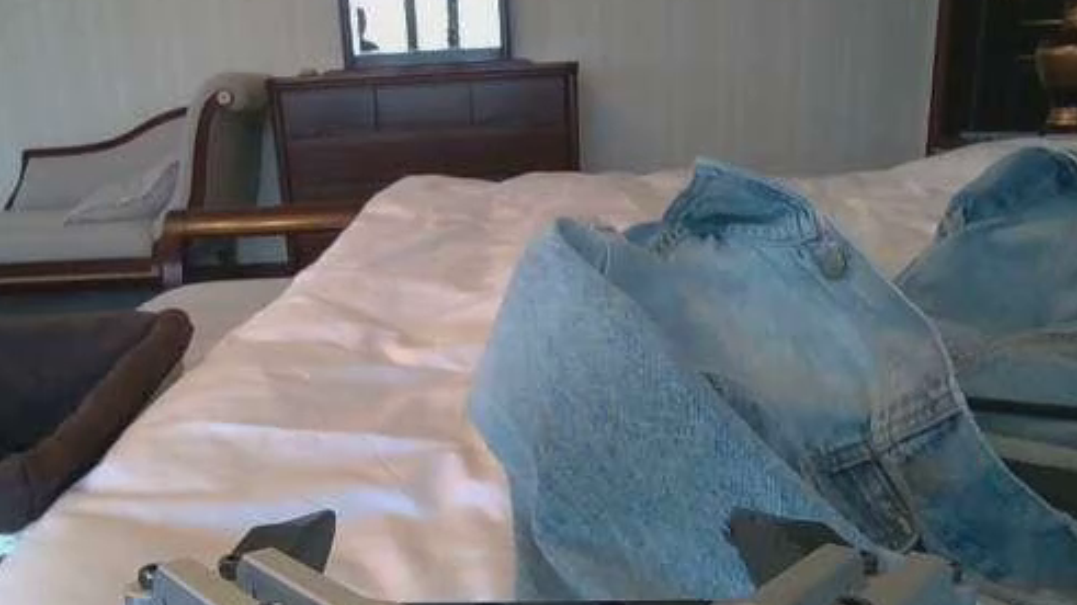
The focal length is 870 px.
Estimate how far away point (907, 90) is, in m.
3.670
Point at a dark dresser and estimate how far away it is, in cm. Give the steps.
Position in the image: (356, 130)
Edge pixels: (274, 141), (576, 123)
Span in the image = sqrt((576 - 274)**2 + (141 - 123)**2) = 303 px
Real span ~ 113.0 cm
Depth = focal length * real span / span in the image = 870 * 113.0 / 303 = 324.5 cm
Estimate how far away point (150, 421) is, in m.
0.506
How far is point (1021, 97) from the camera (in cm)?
341.2
